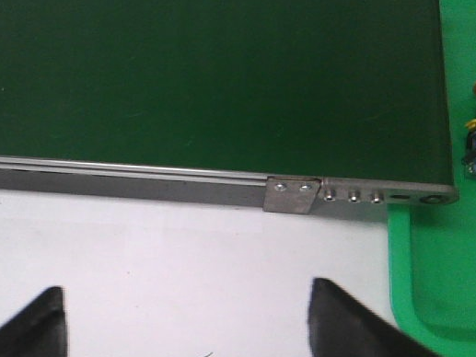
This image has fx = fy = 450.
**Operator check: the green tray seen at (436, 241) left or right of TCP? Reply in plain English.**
Right for the green tray seen at (436, 241).

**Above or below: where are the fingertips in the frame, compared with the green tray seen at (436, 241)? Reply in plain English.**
The fingertips appear below the green tray seen at (436, 241) in the frame.

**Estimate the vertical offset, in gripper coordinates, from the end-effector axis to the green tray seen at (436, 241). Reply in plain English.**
The gripper should go 75 mm down.

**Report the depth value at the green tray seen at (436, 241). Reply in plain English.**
Somewhere near 324 mm.

